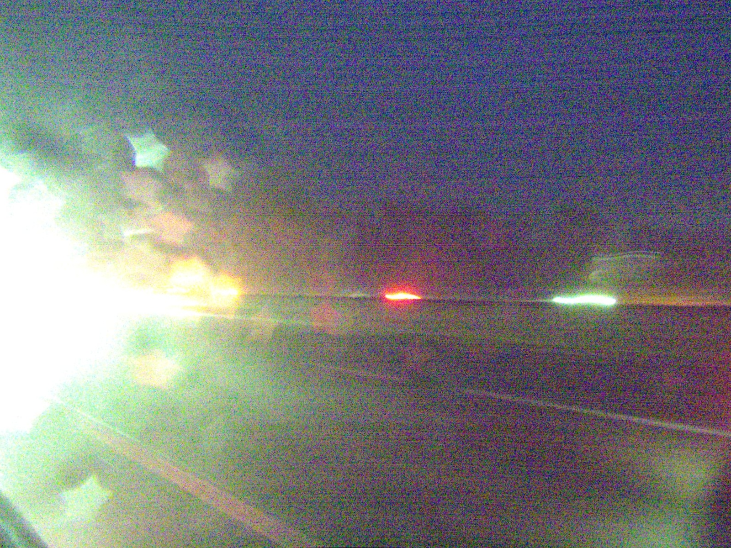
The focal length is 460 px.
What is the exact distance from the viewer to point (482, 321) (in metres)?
11.1

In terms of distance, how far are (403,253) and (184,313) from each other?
204ft

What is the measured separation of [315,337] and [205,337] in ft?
9.67

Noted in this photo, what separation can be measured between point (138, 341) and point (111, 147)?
11354 mm

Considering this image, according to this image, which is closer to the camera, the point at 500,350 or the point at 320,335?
the point at 500,350

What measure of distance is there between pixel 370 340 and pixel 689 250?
52.2 ft

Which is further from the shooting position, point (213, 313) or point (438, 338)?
point (213, 313)

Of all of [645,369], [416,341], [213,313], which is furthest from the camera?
[213,313]

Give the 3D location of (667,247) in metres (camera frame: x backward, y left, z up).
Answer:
(-19.70, -12.85, 1.08)

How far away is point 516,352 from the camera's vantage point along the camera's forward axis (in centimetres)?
1005

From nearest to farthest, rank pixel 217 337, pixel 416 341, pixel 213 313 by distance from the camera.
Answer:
pixel 416 341
pixel 217 337
pixel 213 313

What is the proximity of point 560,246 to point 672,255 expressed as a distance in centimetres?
2228

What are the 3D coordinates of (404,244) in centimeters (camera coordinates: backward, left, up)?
(-7248, -612, 461)

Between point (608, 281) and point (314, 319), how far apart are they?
11932mm

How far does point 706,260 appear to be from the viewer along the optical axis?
1867 cm

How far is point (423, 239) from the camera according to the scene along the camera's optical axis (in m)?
71.7

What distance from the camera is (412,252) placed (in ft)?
237

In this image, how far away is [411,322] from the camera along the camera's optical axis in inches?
483

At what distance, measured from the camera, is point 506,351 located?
397 inches

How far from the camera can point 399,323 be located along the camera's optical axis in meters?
12.5

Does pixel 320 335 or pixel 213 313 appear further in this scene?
pixel 213 313

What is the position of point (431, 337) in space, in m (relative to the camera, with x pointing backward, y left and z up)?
(-11.41, -1.65, -1.54)

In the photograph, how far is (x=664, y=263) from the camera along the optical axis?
2001 centimetres
